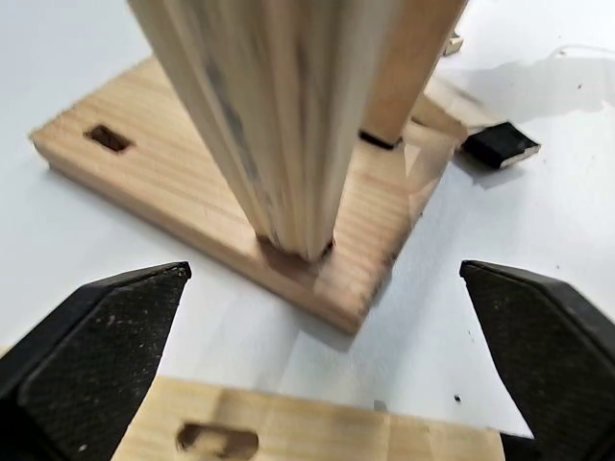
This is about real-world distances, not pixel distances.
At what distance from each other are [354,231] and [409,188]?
45 mm

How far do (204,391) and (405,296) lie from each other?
0.105 metres

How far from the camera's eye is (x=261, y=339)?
0.468 feet

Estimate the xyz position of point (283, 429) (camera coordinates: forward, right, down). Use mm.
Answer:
(113, -13, 70)

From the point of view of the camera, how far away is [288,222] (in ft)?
0.374

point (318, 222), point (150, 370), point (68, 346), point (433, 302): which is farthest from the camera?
point (433, 302)

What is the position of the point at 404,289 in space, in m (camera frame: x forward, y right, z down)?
(0.156, 0.047, 0.022)

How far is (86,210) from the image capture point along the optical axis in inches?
7.17

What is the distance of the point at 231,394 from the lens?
12.0 centimetres

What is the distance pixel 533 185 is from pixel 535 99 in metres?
0.098

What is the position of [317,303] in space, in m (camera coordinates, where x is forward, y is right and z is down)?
(0.137, 0.001, 0.025)

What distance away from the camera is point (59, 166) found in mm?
186

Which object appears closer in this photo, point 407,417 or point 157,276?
point 157,276

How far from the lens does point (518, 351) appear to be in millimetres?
70

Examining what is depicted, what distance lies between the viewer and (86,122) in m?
0.184

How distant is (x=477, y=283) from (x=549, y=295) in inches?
1.09

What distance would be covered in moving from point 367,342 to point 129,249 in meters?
0.142

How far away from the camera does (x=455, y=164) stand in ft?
0.663

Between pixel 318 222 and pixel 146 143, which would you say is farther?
pixel 146 143

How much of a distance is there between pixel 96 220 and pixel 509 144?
0.268 meters

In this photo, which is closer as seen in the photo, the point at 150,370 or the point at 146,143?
the point at 150,370

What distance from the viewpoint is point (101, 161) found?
16.9cm

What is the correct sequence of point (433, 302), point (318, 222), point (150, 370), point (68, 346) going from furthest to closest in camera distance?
point (433, 302), point (318, 222), point (150, 370), point (68, 346)
